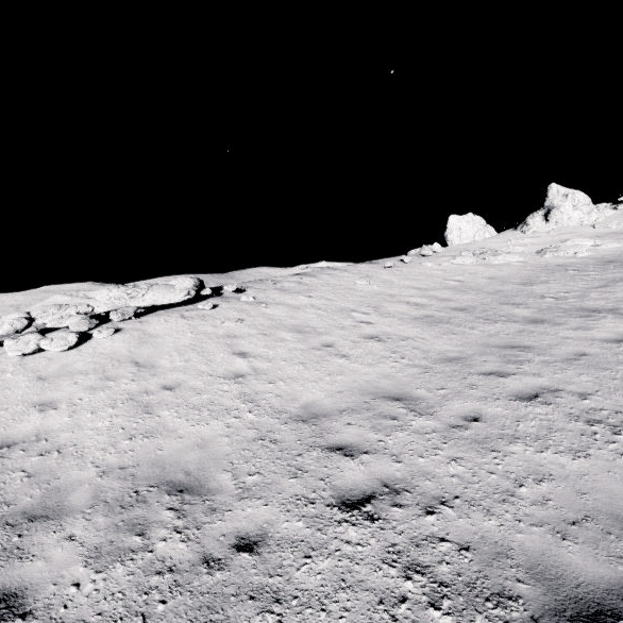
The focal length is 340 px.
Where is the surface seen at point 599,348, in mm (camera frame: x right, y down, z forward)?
(6811, 883, 8277)

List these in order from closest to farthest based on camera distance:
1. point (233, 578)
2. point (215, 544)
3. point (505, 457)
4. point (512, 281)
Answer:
point (233, 578) < point (215, 544) < point (505, 457) < point (512, 281)

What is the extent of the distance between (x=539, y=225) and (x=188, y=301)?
21.2 metres

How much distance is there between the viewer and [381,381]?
24.8 ft

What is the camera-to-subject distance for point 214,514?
163 inches

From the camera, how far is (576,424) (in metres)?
5.47

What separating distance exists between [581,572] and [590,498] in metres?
1.17

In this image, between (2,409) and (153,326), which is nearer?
(2,409)

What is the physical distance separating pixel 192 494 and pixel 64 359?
5.98m

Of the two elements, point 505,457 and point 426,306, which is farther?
point 426,306

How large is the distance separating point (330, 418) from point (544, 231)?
21387mm

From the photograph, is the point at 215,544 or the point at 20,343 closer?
the point at 215,544

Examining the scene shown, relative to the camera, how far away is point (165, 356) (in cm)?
839

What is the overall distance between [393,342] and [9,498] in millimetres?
8233

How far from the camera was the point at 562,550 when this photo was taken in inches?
136

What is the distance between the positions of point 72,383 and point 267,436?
15.5 ft

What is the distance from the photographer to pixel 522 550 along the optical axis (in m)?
3.50

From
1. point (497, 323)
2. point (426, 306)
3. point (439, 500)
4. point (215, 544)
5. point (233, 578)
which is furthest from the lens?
point (426, 306)

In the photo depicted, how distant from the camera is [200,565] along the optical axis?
3.49 metres

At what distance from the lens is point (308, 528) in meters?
3.87

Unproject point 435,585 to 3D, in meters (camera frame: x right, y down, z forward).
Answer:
(1.16, 2.58, 3.21)

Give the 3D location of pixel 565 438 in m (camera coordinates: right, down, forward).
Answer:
(3.77, 1.90, 5.17)

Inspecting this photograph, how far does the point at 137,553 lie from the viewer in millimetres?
3646
